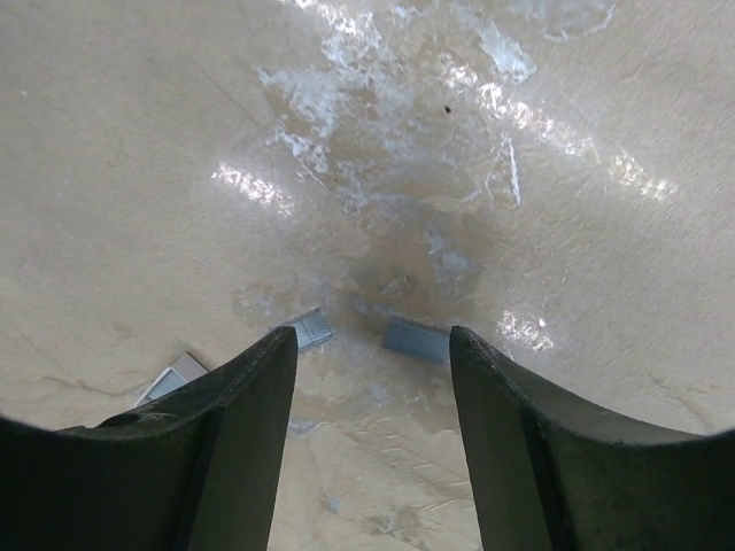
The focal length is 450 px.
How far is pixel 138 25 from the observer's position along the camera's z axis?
15.7 cm

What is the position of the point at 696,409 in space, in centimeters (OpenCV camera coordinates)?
(12.6, 5.0, 17.6)

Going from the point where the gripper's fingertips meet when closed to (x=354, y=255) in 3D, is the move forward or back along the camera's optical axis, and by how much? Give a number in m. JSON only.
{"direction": "forward", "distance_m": 0.024}

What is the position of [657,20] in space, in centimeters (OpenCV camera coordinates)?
(8.6, -8.1, 13.7)

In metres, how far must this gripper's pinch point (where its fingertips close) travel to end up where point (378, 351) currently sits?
0.038

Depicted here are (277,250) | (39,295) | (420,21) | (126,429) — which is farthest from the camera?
(39,295)

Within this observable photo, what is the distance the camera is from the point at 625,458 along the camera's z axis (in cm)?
4.7

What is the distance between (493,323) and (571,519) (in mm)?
115

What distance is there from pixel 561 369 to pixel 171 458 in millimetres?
155

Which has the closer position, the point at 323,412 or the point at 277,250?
the point at 277,250

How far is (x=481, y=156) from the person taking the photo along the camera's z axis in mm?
156

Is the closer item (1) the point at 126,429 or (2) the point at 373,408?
(1) the point at 126,429

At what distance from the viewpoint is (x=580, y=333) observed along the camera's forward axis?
0.172 meters

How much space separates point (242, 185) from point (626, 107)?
0.136 meters

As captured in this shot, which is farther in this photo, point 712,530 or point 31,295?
point 31,295

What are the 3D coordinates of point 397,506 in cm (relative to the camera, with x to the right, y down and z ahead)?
(1.0, 10.5, 21.0)

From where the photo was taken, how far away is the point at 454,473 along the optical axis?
0.655 feet

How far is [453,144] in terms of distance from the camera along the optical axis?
0.513 ft

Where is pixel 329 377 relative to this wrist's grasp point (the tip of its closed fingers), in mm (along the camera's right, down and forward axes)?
(-19, 22, 43)

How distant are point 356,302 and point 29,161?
0.143 metres

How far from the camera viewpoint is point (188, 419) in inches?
2.84

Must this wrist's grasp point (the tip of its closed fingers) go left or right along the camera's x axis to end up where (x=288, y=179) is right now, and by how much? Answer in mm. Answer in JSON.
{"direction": "left", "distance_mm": 31}

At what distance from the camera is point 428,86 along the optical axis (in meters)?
0.152

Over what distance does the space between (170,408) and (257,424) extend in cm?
2.5

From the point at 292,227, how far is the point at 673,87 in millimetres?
137

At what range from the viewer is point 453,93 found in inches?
5.96

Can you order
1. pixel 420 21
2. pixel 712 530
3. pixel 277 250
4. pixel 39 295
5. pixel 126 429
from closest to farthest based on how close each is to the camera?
pixel 712 530
pixel 126 429
pixel 420 21
pixel 277 250
pixel 39 295
